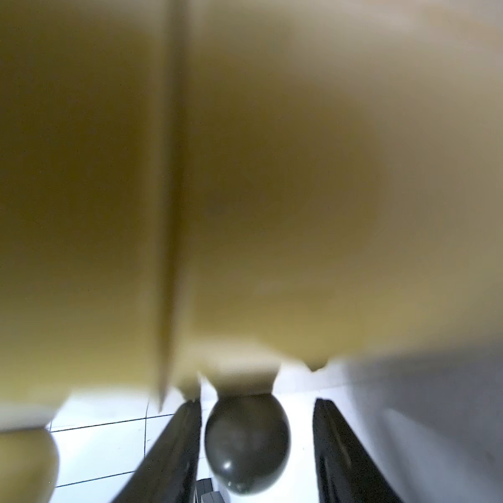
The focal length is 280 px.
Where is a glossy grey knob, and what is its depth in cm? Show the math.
Pixel: (246, 444)
Opposite edges: (204, 447), (290, 441)
Apparent size = sqrt((290 - 204)^2 + (447 - 441)^2) = 86 px
Physical size: about 2.6 cm
Depth = focal length * physical size / apparent size = 280 * 2.6 / 86 = 8.5 cm
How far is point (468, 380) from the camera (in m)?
0.061
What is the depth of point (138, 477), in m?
0.063
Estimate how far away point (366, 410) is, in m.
0.091
